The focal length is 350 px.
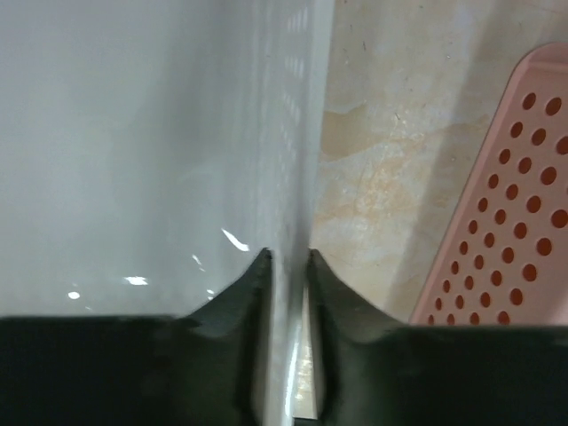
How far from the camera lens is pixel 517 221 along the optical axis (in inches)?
6.88

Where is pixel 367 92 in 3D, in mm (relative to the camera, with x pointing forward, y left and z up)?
(183, -42, 64)

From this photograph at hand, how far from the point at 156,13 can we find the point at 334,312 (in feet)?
0.519

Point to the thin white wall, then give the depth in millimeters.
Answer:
(293,133), 187 millimeters

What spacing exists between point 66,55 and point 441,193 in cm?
21.5

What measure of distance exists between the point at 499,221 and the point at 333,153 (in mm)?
98

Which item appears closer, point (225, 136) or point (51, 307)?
point (225, 136)

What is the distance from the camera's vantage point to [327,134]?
19.1 cm

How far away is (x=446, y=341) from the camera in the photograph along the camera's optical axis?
0.106 feet

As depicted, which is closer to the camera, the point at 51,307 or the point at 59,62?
the point at 59,62

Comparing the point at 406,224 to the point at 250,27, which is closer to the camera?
the point at 250,27

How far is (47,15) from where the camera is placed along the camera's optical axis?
0.513 ft

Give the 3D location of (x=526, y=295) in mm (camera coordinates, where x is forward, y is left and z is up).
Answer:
(165, -115, -39)

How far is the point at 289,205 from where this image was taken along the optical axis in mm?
207

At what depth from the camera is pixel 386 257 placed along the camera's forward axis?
22.9 cm

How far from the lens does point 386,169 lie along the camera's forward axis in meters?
0.203

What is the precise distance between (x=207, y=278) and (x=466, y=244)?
6.53 inches

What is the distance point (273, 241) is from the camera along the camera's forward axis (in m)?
0.217
